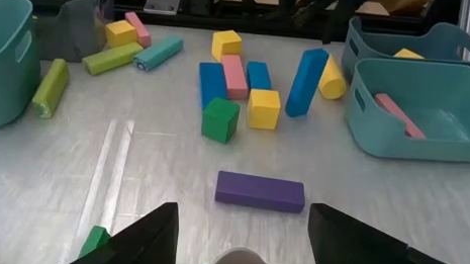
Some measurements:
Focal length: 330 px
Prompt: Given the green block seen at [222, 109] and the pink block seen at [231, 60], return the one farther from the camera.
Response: pink block

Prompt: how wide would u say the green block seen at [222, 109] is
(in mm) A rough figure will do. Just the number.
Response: 35

